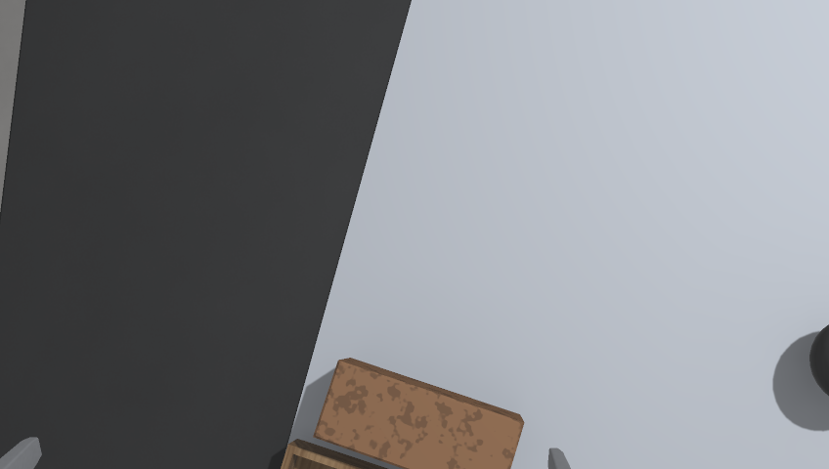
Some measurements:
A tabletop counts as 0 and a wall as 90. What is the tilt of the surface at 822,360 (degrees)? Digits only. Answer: 74
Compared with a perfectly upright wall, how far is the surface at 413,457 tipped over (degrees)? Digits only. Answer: 90
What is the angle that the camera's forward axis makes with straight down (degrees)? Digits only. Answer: 9
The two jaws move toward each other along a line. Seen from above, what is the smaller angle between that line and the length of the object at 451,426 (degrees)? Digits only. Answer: 17
